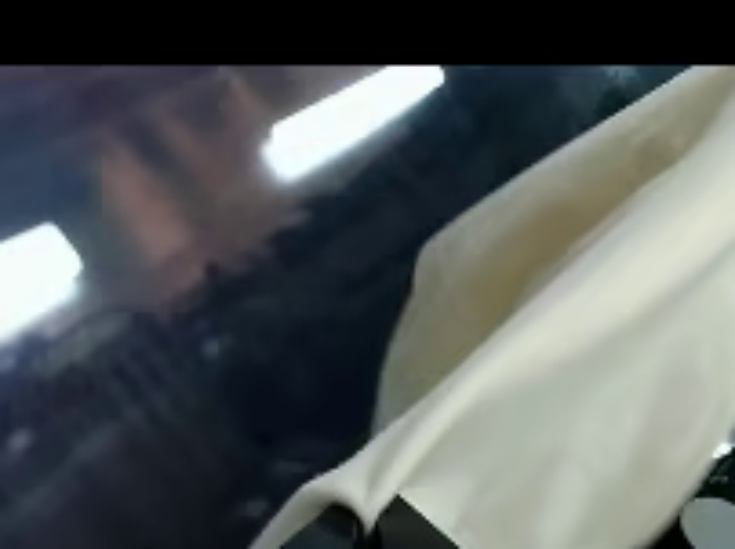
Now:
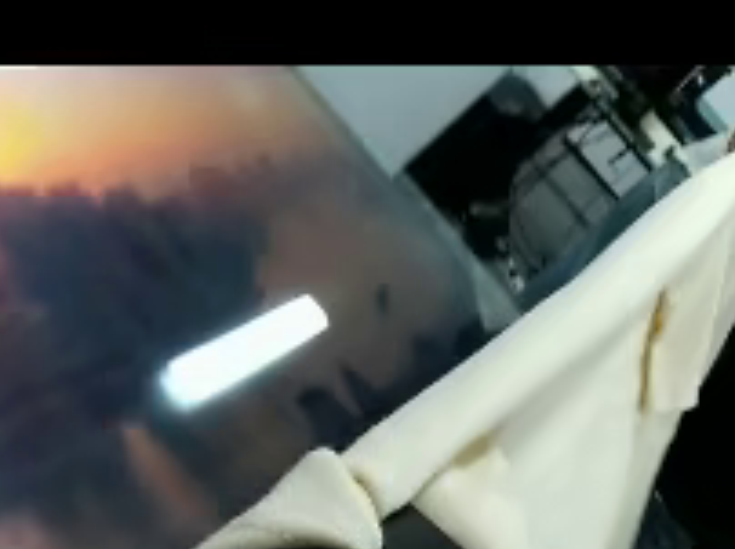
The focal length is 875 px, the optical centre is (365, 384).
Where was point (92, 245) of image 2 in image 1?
out of view
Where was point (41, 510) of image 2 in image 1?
out of view
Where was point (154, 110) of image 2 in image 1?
out of view
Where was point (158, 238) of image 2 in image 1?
out of view
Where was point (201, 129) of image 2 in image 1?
out of view
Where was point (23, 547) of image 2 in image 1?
out of view
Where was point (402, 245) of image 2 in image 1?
out of view
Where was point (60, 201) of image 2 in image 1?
out of view
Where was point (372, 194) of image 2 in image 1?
out of view
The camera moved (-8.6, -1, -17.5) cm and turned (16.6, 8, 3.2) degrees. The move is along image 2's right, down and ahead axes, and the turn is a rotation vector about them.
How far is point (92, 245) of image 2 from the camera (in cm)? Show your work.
In image 1: out of view, so can't triangulate
Depth by eye ≈ 80.0 cm
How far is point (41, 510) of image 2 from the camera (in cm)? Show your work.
In image 1: out of view, so can't triangulate
Depth by eye ≈ 62.1 cm
